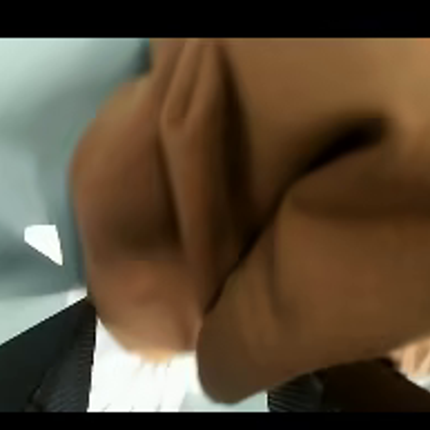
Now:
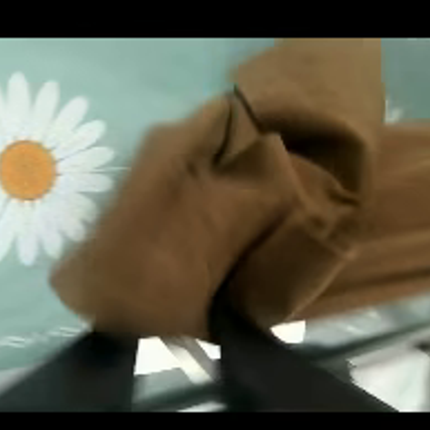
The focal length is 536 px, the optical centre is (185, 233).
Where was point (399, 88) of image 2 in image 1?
out of view
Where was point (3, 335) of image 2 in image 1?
out of view
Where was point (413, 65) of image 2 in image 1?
out of view
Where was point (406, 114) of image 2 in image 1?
out of view
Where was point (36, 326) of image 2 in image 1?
out of view
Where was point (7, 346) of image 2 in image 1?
out of view
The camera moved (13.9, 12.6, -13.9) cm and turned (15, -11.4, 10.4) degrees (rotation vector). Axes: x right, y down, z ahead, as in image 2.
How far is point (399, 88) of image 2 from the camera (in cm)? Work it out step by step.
In image 1: out of view, so can't triangulate
Depth: about 49.2 cm
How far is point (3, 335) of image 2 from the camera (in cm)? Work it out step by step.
In image 1: out of view, so can't triangulate
Depth: about 34.8 cm
